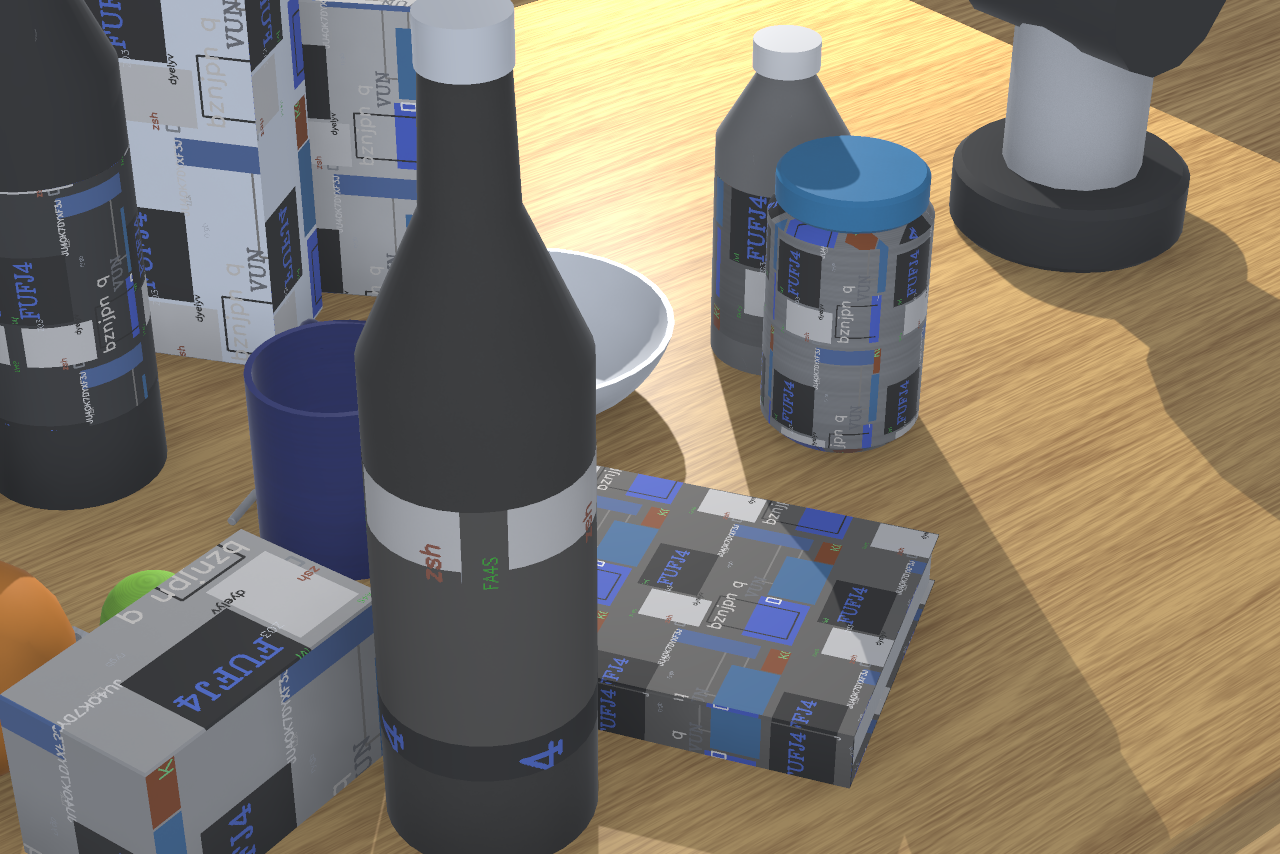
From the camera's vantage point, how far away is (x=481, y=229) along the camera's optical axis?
698 millimetres

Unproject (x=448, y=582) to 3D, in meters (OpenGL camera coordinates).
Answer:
(-0.061, -0.049, -0.742)

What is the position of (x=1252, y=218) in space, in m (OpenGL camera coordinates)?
(0.317, 0.108, -1.213)

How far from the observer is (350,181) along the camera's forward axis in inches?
43.57

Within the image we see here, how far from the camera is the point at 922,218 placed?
3.218ft

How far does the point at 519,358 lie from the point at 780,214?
301mm

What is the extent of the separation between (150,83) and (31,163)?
0.127 meters

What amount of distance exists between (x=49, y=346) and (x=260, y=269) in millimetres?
135

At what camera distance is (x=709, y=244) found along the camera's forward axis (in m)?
1.186

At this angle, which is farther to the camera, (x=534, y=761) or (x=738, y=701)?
(x=738, y=701)

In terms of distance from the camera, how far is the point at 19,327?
0.939 meters

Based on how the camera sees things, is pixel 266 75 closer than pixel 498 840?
No

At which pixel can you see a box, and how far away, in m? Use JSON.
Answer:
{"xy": [200, 712], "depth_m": 0.768}

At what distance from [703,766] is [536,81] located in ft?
1.963

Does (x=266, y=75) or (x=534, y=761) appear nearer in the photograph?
(x=534, y=761)

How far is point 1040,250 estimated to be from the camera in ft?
3.796

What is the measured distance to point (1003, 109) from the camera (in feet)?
4.337

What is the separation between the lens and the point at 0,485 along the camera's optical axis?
994 mm
